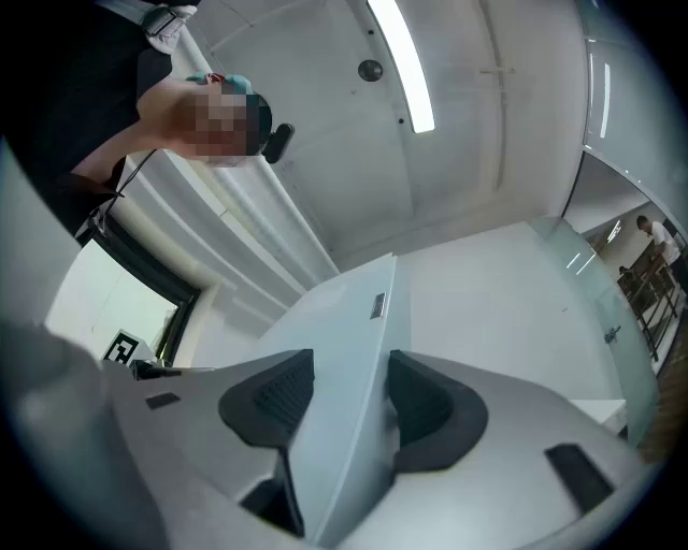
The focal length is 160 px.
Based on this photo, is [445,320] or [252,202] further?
[445,320]

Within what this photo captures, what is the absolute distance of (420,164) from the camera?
5.279 ft

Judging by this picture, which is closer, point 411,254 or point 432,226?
point 411,254

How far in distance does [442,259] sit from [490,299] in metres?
0.550

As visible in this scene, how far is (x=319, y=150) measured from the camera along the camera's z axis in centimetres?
142.5

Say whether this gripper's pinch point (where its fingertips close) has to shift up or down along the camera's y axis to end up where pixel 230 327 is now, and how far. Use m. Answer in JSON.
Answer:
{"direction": "down", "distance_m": 0.253}

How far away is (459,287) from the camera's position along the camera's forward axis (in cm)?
118.9

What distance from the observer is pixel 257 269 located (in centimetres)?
102.9

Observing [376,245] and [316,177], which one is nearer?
[316,177]

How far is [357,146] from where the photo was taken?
141.3cm

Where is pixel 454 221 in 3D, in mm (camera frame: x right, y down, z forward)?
(1335, -625, 1747)

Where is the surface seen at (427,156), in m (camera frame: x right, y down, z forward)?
(0.935, -1.338, 1.523)

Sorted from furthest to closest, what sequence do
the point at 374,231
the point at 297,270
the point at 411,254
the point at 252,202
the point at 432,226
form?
the point at 374,231 > the point at 432,226 > the point at 411,254 > the point at 297,270 > the point at 252,202

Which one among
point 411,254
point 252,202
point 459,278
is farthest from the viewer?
point 411,254

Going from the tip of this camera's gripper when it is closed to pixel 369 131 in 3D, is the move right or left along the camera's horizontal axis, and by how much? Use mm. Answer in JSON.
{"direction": "right", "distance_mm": 236}

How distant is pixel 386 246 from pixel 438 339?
121.7cm

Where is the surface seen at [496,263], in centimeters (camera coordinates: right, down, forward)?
(133.0, -7.7, 113.8)

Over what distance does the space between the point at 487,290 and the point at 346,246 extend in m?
1.642

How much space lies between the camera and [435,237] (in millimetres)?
1752

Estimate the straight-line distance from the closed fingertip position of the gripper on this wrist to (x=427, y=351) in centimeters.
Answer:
122.1

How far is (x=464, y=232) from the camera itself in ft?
5.388

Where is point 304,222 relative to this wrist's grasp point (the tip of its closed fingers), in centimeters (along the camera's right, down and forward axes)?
(-21.1, -31.6, 72.1)

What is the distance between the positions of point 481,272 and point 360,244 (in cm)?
138.8

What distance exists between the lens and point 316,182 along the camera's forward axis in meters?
1.681

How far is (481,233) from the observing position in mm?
1352

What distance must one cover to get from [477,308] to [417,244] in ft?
3.253

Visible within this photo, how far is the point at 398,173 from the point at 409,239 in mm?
773
